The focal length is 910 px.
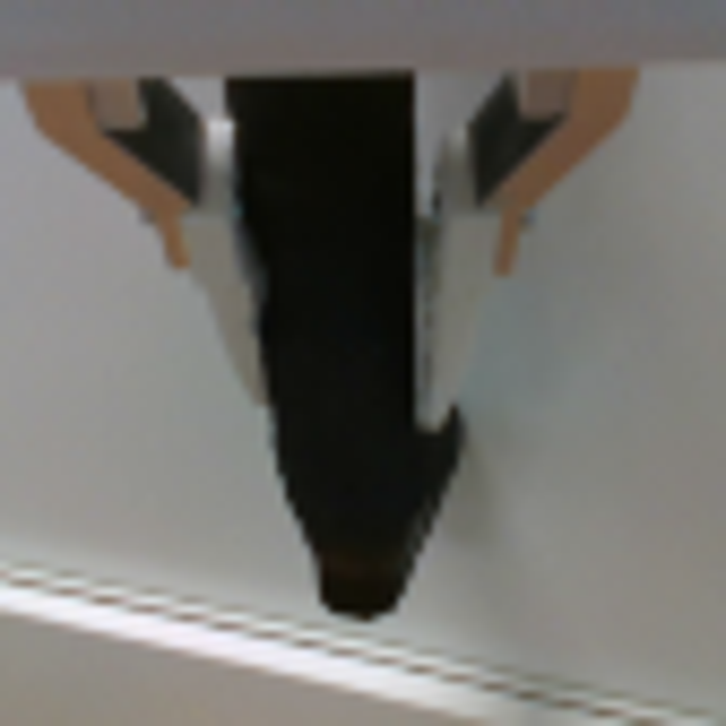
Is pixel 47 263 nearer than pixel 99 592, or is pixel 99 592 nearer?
pixel 47 263

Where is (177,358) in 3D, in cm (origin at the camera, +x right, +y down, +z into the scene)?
(-5.9, -0.2, 27.7)

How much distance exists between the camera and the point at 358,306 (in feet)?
0.563

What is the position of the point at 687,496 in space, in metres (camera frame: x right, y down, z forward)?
(0.087, 0.037, 0.254)

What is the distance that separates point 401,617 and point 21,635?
0.156 m

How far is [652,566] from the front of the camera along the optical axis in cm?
27.1

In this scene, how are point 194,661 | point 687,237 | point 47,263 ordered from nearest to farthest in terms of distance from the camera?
point 687,237, point 47,263, point 194,661

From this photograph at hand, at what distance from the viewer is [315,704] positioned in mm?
326

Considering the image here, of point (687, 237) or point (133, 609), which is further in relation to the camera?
point (133, 609)

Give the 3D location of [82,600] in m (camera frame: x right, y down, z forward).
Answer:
(-0.110, 0.090, 0.348)

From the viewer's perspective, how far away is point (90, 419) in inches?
11.94

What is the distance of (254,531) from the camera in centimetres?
31.1

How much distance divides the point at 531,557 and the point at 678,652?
0.055 m

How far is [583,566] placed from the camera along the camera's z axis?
0.278 metres

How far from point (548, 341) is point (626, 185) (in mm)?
46

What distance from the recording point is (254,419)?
28.3 cm

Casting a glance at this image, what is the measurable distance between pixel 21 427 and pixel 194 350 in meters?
0.082

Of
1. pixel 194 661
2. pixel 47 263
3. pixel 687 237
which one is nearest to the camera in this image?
pixel 687 237

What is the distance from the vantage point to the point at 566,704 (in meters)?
0.305

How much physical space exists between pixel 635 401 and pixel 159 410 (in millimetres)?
147

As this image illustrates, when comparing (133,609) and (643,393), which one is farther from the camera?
(133,609)

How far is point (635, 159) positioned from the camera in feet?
0.681

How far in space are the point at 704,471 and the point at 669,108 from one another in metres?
0.101
